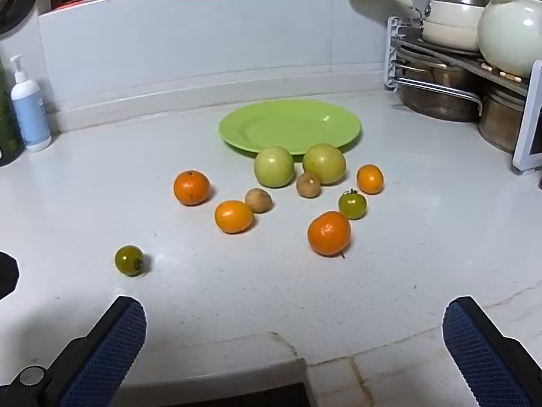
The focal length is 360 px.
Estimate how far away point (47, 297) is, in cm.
27.6
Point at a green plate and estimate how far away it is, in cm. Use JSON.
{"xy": [294, 124], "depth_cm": 59.1}
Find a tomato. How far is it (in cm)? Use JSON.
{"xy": [330, 230], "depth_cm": 31.6}
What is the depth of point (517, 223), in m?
0.36
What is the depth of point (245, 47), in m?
0.67
